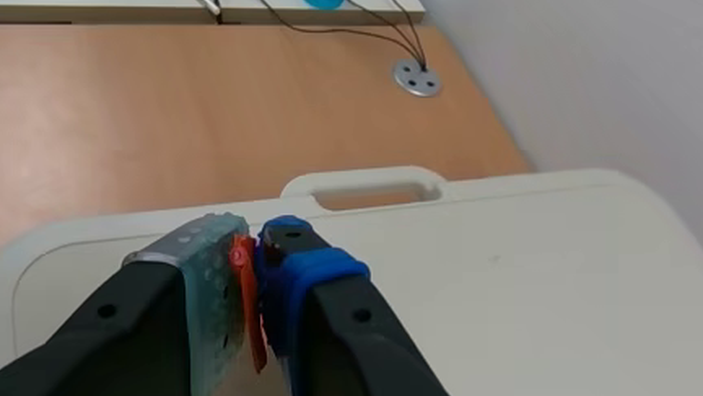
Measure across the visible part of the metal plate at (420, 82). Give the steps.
Real size: about 7.1 cm
Edges: (394, 67), (439, 90)
Apparent size = sqrt((439 - 394)^2 + (90 - 67)^2) = 51 px
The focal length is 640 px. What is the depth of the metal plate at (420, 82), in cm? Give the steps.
Depth = focal length * real size / apparent size = 640 * 7.1 / 51 = 89.1 cm
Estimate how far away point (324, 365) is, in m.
0.094
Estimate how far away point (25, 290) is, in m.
0.348
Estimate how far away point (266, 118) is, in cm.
77.8
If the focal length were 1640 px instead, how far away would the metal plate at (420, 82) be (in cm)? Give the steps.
Depth = focal length * real size / apparent size = 1640 * 7.1 / 51 = 228.3 cm
